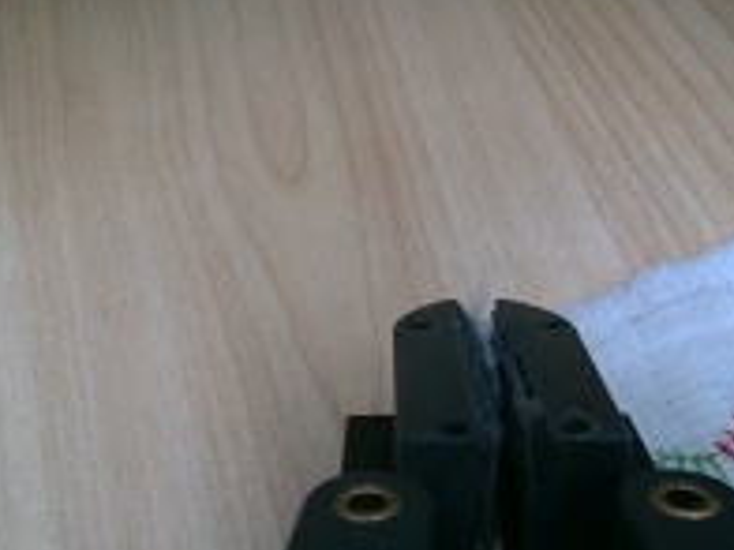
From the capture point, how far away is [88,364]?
0.118 metres

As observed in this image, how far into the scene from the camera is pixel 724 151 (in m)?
0.144

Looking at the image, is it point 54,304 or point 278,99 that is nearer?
point 54,304

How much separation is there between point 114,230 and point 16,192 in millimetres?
17

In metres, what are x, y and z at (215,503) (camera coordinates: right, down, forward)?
(-0.020, 0.031, 0.109)

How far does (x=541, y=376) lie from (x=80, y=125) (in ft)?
0.305

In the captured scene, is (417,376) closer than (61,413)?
Yes

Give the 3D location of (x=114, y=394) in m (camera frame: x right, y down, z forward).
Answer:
(-0.035, 0.017, 0.116)

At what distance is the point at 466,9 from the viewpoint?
15.7 centimetres

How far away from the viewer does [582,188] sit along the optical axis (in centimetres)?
13.8

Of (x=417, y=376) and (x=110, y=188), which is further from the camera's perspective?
(x=110, y=188)

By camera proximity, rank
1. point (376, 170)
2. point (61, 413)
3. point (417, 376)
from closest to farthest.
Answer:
point (417, 376)
point (61, 413)
point (376, 170)

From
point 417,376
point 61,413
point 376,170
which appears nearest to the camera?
point 417,376

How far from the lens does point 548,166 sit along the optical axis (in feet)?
0.459

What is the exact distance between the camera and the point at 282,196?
0.438ft

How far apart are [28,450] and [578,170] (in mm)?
97

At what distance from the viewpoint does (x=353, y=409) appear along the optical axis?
116 mm

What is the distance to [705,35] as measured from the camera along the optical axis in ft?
0.518

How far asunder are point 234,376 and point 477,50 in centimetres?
7.7

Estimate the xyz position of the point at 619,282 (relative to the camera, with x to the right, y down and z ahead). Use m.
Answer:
(0.039, 0.001, 0.124)

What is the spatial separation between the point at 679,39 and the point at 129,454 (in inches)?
4.93

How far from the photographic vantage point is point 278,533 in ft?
0.352
